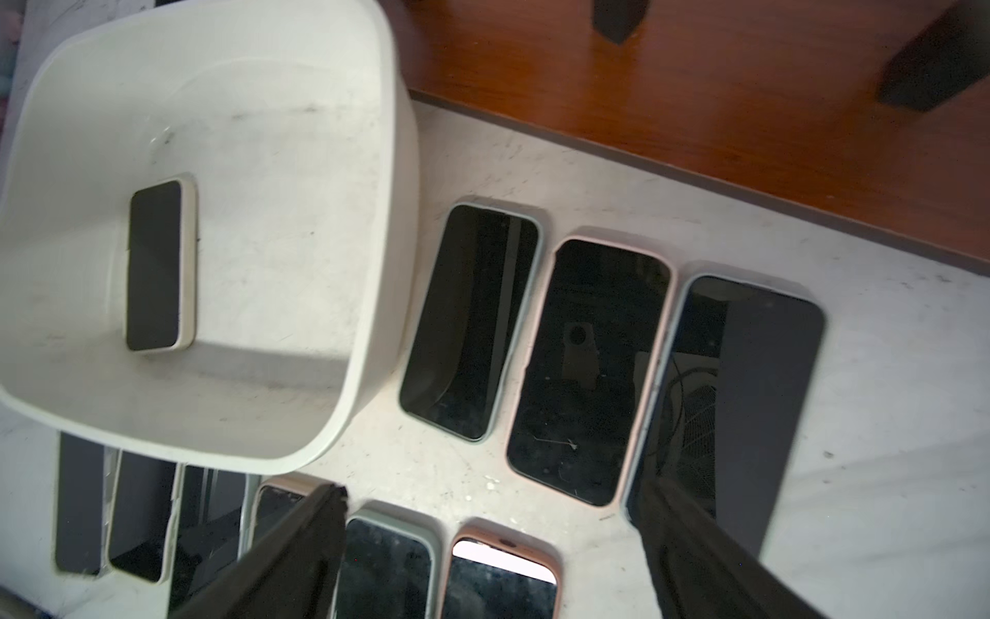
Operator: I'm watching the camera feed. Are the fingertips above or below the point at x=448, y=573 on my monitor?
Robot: Above
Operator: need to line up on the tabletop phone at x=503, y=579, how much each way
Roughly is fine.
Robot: Right 0 inches; down 6 inches
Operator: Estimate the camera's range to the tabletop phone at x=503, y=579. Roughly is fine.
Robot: 9 inches
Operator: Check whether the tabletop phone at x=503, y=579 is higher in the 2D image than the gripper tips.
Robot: No
